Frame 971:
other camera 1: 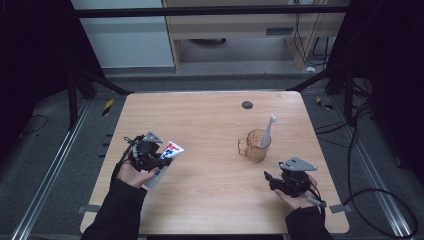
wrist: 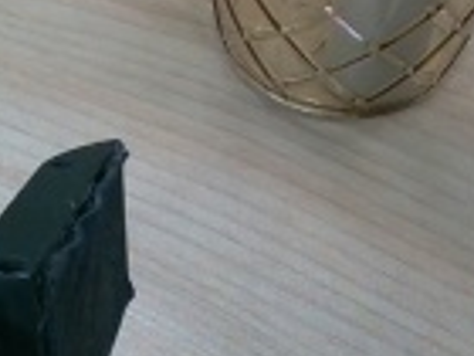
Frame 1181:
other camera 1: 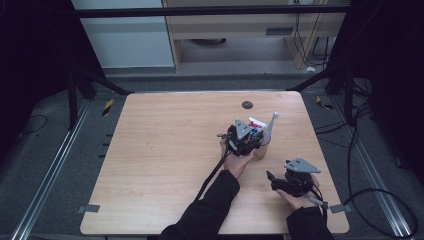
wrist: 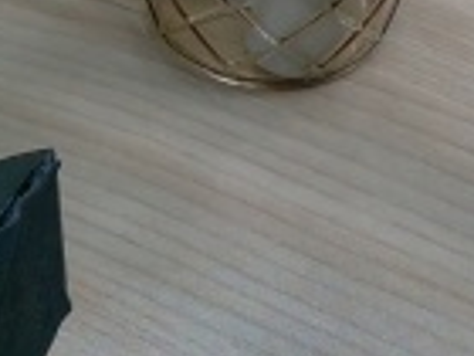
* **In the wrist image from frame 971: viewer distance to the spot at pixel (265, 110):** 192 mm
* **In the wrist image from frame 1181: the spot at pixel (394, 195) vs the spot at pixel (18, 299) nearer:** The spot at pixel (18, 299)
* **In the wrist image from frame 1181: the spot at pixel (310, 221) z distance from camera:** 167 mm
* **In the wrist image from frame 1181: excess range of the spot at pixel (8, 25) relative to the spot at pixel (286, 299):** 43 mm
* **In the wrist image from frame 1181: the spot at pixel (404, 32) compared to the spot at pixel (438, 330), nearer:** The spot at pixel (438, 330)
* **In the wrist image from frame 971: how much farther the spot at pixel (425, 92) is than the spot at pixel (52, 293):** 124 mm
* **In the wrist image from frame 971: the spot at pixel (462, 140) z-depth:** 188 mm
